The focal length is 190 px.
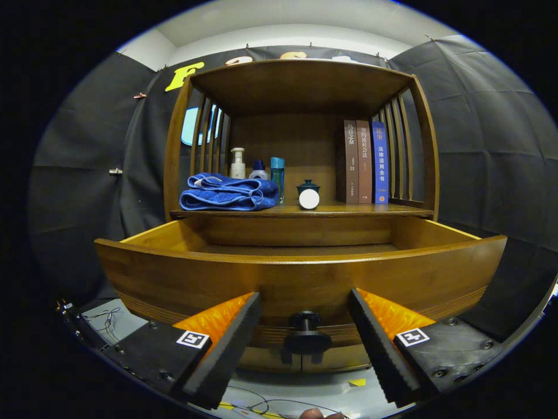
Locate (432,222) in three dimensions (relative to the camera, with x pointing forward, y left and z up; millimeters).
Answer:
(264, -277, -23)

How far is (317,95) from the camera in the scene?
1.511ft

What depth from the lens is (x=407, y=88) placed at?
30.5 centimetres

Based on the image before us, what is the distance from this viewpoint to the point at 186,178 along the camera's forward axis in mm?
962

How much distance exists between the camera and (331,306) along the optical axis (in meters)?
0.14

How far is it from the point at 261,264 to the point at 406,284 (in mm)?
126

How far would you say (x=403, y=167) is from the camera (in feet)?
1.34

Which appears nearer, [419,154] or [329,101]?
[329,101]

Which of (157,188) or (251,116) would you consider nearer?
(251,116)

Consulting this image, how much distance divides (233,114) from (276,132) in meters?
0.19

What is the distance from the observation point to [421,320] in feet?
0.21

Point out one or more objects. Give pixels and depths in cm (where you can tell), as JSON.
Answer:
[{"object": "dark round knob", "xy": [306, 334]}, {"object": "small teal lidded cup", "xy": [308, 185]}, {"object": "folded blue towel", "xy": [229, 193], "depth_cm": 33.7}, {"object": "countertop", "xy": [369, 210], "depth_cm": 31.3}, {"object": "pump bottle", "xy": [238, 163], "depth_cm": 53.1}, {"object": "teal tumbler", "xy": [277, 171], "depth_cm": 51.4}]

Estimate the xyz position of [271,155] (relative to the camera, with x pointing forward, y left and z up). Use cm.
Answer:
(64.0, 3.1, 21.7)

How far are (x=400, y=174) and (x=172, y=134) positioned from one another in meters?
0.55

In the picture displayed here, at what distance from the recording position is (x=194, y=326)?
0.269 ft

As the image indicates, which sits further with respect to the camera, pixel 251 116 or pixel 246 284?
pixel 251 116

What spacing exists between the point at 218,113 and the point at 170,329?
2.190 ft

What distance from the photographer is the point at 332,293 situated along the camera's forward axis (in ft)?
0.44
